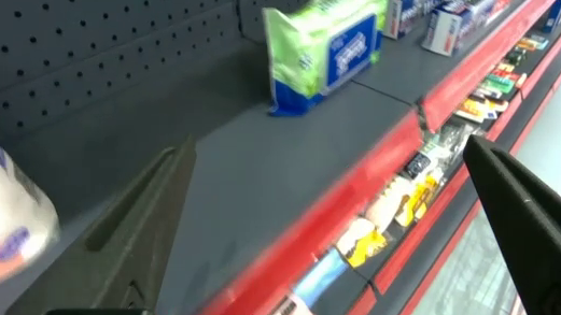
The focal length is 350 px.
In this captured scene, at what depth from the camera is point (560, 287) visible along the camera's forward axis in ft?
0.247

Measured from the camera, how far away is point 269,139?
1.209ft

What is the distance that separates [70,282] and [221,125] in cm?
32.5

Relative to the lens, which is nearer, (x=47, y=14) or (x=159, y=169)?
(x=159, y=169)

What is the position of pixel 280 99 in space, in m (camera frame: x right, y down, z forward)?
(0.000, -0.063, 0.385)

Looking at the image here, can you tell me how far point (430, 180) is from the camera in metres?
0.771

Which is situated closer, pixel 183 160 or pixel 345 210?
pixel 183 160

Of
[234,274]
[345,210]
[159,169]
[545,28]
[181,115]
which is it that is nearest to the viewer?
[159,169]

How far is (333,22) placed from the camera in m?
0.352

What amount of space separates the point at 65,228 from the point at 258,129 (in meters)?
0.196

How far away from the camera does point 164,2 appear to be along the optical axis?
1.512 feet

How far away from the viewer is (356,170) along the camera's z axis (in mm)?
333

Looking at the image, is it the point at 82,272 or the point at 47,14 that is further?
the point at 47,14

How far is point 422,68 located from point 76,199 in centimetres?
41.6

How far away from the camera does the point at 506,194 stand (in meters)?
0.098

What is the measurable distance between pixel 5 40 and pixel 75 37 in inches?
2.44

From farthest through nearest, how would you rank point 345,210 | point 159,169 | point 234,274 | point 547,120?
point 547,120 → point 345,210 → point 234,274 → point 159,169

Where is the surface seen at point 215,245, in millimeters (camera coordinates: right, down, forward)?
(-50, 70, 281)

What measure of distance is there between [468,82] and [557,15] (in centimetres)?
119.4

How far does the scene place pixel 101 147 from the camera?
0.382 metres

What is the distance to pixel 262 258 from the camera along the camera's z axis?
27.3cm

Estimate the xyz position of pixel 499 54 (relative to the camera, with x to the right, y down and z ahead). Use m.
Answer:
(0.341, -0.161, 0.528)

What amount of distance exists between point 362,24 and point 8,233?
373 millimetres
